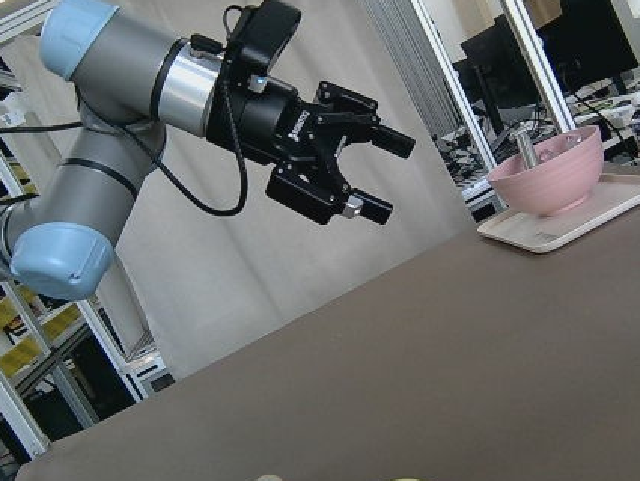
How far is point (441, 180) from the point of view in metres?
1.93

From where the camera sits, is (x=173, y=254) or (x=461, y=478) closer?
(x=461, y=478)

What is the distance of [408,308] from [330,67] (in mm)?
1016

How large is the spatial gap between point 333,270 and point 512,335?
46.23 inches

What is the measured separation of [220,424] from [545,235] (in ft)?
1.82

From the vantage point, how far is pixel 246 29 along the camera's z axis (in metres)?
0.55

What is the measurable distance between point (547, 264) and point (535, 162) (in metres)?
0.28

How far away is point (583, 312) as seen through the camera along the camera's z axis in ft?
2.39

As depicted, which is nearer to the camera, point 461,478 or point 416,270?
point 461,478

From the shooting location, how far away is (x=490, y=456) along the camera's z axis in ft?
1.86

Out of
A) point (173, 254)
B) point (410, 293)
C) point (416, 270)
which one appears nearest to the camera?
point (410, 293)

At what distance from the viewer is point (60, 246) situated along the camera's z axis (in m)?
0.57

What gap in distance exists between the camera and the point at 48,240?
57.2cm

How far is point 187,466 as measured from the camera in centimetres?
90.0

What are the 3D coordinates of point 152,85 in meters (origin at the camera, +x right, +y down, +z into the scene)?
(-0.135, -0.126, 0.578)

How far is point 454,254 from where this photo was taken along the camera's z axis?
121.2 cm

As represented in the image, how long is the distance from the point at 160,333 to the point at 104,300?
10.01 inches

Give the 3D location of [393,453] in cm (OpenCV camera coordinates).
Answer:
(7.1, 20.3, 65.8)

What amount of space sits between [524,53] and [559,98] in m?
0.11

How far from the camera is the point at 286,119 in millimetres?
579

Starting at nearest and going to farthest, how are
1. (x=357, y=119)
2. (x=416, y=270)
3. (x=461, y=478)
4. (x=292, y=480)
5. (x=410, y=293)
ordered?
(x=461, y=478), (x=357, y=119), (x=292, y=480), (x=410, y=293), (x=416, y=270)

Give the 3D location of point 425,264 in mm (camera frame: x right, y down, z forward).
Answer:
(189, 43, 1239)

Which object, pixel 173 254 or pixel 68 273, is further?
pixel 173 254
